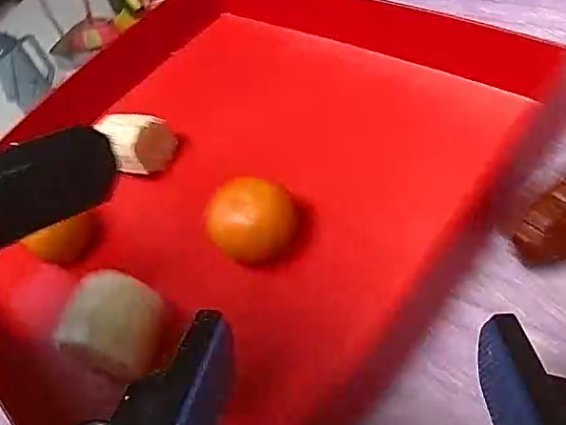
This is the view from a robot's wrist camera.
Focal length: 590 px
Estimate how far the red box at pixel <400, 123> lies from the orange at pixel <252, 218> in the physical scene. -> Just about 8.2 centimetres.
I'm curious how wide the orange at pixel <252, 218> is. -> About 3.4 centimetres.
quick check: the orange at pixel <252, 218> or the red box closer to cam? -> It looks like the orange is nearer.
